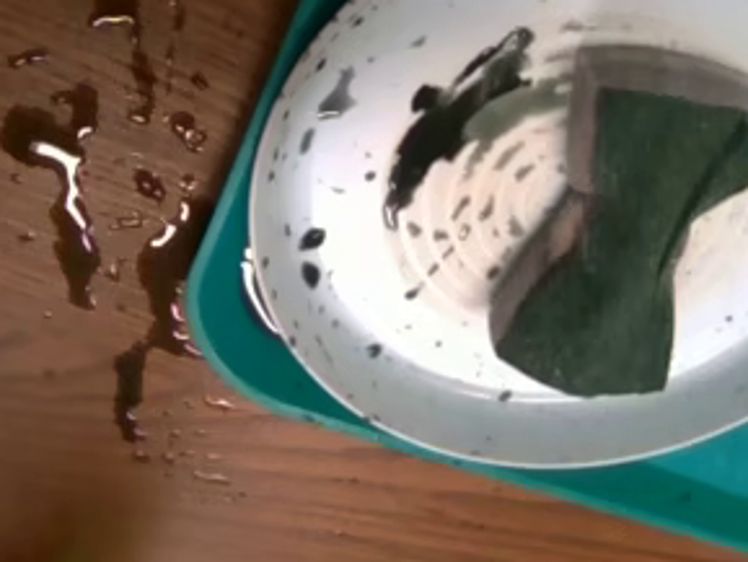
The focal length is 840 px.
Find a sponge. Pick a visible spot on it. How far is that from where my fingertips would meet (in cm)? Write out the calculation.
Where the fingertips would meet: pixel (354, 525), depth ≈ 9.5 cm
Sponge: pixel (679, 135), depth ≈ 20.0 cm
Ahead = object depth - fingertip depth = 20.0 - 9.5 = 10.5 cm
Right of the fingertips ≈ 7.6 cm
Down from the fingertips ≈ -5.5 cm
Total distance = sqrt(ahead^2 + right^2 + down^2) = sqrt(10.5^2 + 7.6^2 + (-5.5)^2) = 14.1 cm
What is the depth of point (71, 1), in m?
0.216
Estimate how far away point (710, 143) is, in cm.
20.1
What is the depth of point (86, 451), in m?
0.310
